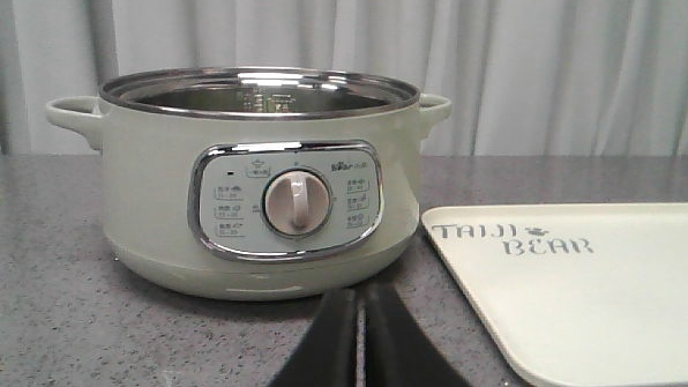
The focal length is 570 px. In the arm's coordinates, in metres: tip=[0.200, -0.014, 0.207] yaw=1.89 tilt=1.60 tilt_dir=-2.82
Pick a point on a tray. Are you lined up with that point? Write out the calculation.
Tray: at (612, 288)
Going straight down, the gripper lands: below the image
Gap right in the image ≈ 0.198 m
Gap up in the image ≈ 0.266 m
Image right, in the arm's axes = (cos(yaw), sin(yaw)) = (cos(1.89), sin(1.89)) = (-0.314, 0.949)
Image up, in the arm's axes = (-sin(yaw), cos(yaw)) = (-0.949, -0.314)
Move = gap right × image right + gap up × image up = 0.198 × (-0.314, 0.949) + 0.266 × (-0.949, -0.314) = (-0.315, 0.104) m
Target = tip + move = (0.200, -0.014) + (-0.315, 0.104) = (-0.115, 0.090) m
Distance to move = √((-0.315)² + 0.104²) = 0.332 m
Lined up (within 0.02 m)? 0.332 ≥ 0.02, so no
